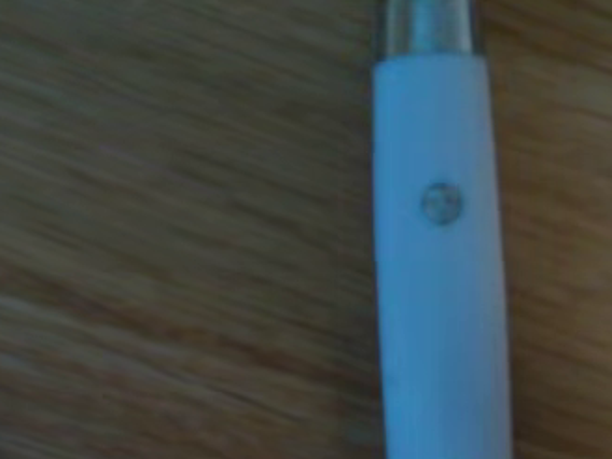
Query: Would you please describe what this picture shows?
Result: A slightly blurry close-up shows a pale, bluish-white handle-like object with a small round mark and a shiny metallic end, on a surface with a wood grain.
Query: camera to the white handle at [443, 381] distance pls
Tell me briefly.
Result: The white handle at [443, 381] appears at a camera distance of 0.138 meters.
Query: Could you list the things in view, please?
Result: A pale handle-like object with a metallic end and a wood-grain surface are in view.
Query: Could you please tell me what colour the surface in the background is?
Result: Brown
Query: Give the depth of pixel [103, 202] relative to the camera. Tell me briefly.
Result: Along the camera's viewing axis, pixel [103, 202] is 0.156 meters out.
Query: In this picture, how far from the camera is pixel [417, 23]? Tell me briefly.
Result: From the lens, pixel [417, 23] is about 0.149 meters away.
